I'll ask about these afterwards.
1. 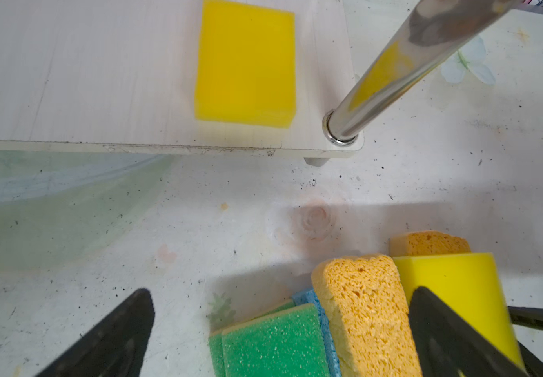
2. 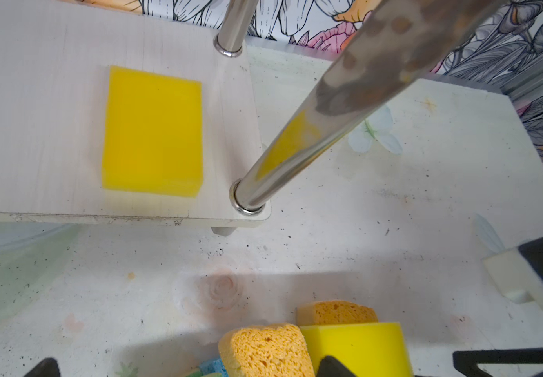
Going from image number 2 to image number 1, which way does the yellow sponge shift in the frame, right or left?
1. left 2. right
2
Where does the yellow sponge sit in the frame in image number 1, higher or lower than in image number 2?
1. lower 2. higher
2
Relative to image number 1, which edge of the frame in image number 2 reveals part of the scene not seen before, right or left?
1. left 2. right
2
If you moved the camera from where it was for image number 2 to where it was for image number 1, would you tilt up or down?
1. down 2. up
1
